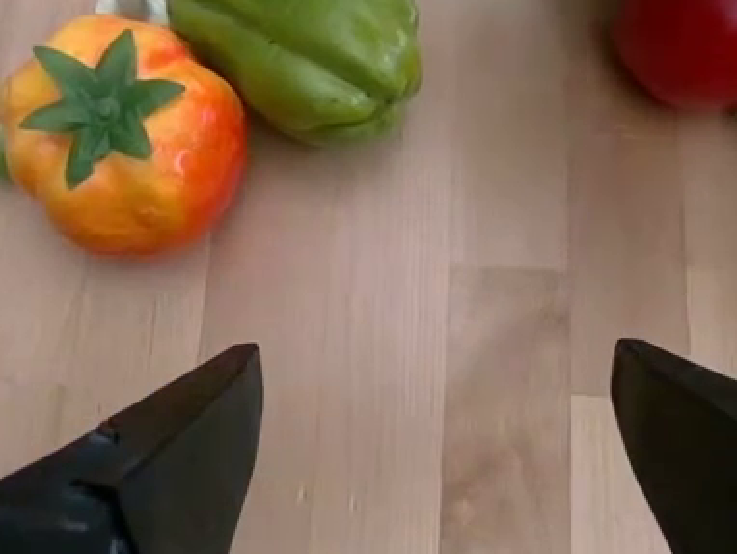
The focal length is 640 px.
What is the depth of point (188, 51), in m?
0.21
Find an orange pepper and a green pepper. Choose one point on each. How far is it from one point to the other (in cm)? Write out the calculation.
Orange pepper: pixel (136, 203), depth ~ 19.5 cm
Green pepper: pixel (290, 12), depth ~ 20.9 cm
Gap in the image plane ~ 7.9 cm
Depth gap = 20.9 - 19.5 = 1.4 cm
Total distance = sqrt(gap in the image plane**2 + depth gap**2) = sqrt(7.9**2 + 1.4**2) = 8.0 cm
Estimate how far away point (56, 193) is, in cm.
19.3
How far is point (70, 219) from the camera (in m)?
0.20
